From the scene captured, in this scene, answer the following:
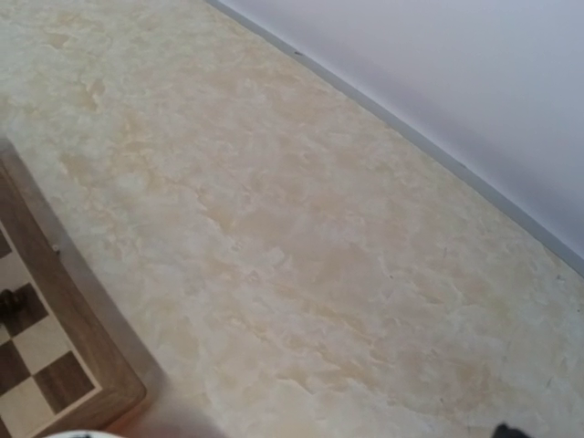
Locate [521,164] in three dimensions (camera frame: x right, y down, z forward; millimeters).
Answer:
(233, -54, 433)

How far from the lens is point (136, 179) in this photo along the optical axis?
393mm

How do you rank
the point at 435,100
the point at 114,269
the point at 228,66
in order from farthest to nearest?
the point at 228,66
the point at 435,100
the point at 114,269

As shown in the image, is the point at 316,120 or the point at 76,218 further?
the point at 316,120

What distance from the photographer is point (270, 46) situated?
1.736ft

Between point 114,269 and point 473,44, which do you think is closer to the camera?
point 114,269

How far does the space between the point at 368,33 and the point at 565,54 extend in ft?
0.679

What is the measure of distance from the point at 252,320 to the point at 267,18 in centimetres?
40.4

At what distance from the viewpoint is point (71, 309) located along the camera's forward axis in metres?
0.294

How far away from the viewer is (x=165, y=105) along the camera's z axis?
45.0 cm

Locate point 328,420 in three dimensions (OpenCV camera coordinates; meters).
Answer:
(0.028, 0.136, 0.301)

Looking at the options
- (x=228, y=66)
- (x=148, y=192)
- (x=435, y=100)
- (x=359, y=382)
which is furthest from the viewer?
(x=228, y=66)

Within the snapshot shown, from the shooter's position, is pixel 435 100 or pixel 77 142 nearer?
pixel 77 142

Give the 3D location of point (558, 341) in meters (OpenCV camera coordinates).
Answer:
(0.232, 0.105, 0.357)

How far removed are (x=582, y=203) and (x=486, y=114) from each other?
0.127 m

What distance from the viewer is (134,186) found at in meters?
0.389

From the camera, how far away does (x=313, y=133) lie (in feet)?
1.491

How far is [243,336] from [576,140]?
33.4 cm

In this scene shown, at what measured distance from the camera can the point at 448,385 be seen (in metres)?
0.325

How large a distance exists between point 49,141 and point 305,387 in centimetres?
31.5

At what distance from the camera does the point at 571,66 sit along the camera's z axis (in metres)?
0.344

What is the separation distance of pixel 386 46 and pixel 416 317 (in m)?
0.283

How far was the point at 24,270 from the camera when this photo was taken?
304 mm
